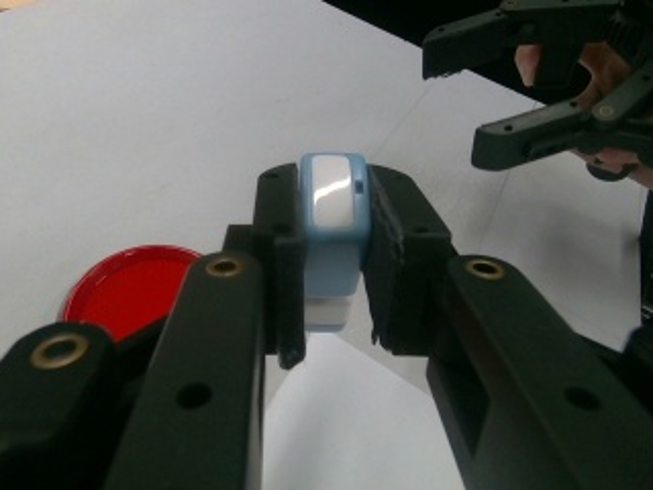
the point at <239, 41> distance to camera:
388 mm
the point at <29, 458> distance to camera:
44 mm
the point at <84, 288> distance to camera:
183 mm
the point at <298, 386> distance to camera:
199 mm
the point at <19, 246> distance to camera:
204 mm
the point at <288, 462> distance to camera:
177 mm
